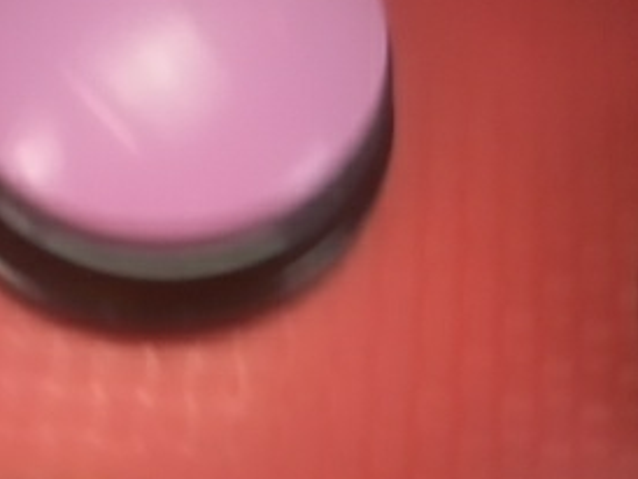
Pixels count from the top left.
Find the distance between the spot at pixel (301, 238) and the camera. Answer in millimetres. Leave out the unit. Answer: 131
what is distance of the spot at pixel (259, 43) to the camera
Answer in millimetres. Leave out the unit. Answer: 123
For this image, determine the depth of the spot at pixel (450, 370). Answer in millimetres. Leave out the unit. Answer: 151
So is the spot at pixel (292, 417) further from the camera than 230 mm, would you say? Write 1 for yes and 0 for no. Answer: 0
Is the spot at pixel (508, 375) nearer to the camera than the spot at pixel (289, 161), or the other way round? Answer: spot at pixel (289, 161)
Compute the depth of the spot at pixel (126, 129) in camera coordinates. Answer in millimetres. Leave out the unit. Answer: 114
